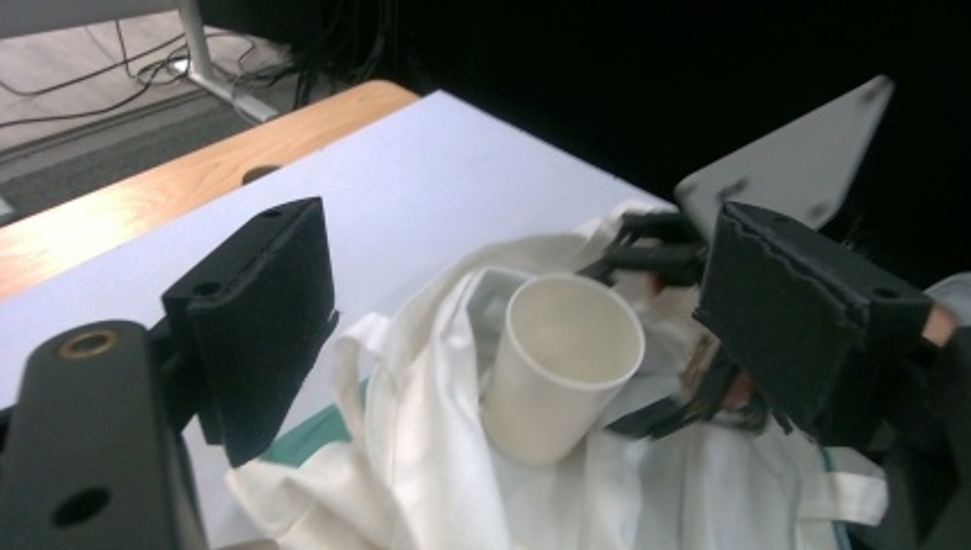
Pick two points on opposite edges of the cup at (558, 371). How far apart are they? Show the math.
Real span ~ 6.5 cm
Endpoints: (504, 328), (604, 408)
Span in pixels = sqrt((604 - 504)**2 + (408 - 328)**2) = 128 px
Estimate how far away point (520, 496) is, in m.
0.291
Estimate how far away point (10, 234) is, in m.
0.389
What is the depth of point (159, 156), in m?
1.471
